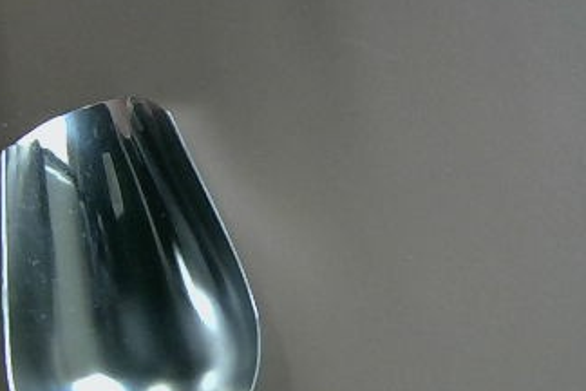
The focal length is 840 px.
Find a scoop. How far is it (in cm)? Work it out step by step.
Pixel: (131, 314)
Edge pixels: (6, 355), (259, 355)
Apparent size = 259 - 6 = 253 px
Physical size: about 9.7 cm
Distance from the camera = focal length * physical size / apparent size = 840 * 9.7 / 253 = 32.2 cm
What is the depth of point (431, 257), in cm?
35.3
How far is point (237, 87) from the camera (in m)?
0.348
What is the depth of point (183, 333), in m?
0.328
